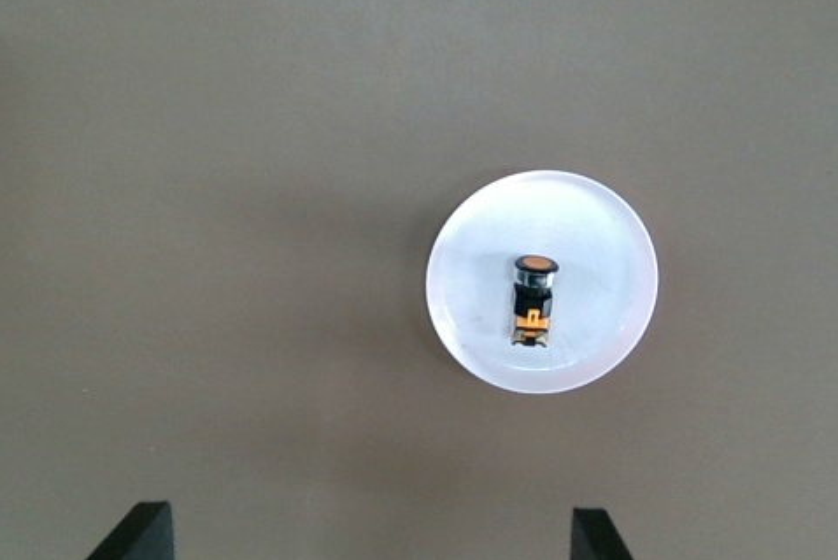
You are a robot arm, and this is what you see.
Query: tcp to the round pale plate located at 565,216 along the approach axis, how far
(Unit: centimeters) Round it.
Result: 39 cm
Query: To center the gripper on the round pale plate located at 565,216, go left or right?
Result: right
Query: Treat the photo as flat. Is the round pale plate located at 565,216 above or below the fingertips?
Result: above
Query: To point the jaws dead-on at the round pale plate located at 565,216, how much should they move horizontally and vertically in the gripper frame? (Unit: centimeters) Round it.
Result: right by 13 cm and up by 6 cm
